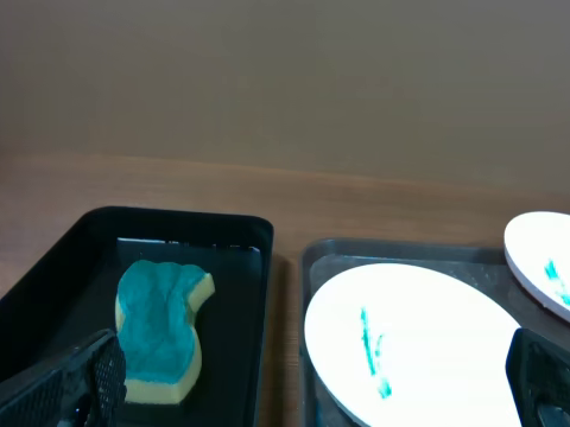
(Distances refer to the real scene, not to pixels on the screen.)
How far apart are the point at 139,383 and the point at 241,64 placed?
0.432m

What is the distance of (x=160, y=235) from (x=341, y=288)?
0.651 ft

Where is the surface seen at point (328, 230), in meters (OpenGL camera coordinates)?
(0.054, -0.021, -0.473)

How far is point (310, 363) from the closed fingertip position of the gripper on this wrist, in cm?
21.9

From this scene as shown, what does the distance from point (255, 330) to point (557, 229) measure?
382 millimetres

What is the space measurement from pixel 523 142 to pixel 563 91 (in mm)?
90

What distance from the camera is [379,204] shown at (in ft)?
1.774

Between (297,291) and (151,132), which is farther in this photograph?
(151,132)

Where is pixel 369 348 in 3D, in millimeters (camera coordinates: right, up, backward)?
(69, -110, -308)

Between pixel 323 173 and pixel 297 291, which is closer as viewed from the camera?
pixel 297 291

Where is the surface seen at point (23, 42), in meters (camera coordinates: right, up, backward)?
(-0.346, 0.228, -0.538)

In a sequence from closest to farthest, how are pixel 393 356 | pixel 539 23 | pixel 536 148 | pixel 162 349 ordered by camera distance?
pixel 162 349 < pixel 393 356 < pixel 539 23 < pixel 536 148

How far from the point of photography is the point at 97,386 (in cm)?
8.8

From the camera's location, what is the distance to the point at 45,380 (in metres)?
0.073

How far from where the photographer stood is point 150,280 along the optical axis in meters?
0.323

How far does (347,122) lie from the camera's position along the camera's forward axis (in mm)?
579

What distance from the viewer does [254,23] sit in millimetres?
513

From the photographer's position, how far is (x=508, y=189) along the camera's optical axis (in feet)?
2.030

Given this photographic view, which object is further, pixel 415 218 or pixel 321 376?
pixel 415 218

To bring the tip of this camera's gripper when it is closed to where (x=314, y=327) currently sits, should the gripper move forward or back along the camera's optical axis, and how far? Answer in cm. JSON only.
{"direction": "forward", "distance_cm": 20.7}

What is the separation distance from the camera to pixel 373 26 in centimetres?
50.8

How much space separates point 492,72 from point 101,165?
1.934ft

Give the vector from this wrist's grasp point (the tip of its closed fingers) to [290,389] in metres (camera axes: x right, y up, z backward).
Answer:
(-0.003, -0.095, -0.185)

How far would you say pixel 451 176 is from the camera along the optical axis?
61.7cm

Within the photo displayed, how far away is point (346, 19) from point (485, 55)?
0.204 m

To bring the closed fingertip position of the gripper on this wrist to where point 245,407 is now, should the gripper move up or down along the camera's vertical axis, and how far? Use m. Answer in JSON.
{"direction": "down", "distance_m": 0.098}

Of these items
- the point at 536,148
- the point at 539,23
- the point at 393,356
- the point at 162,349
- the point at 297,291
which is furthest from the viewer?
the point at 536,148
